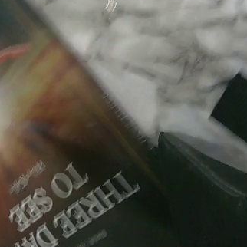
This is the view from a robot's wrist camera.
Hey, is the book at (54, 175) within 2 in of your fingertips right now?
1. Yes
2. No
1. Yes

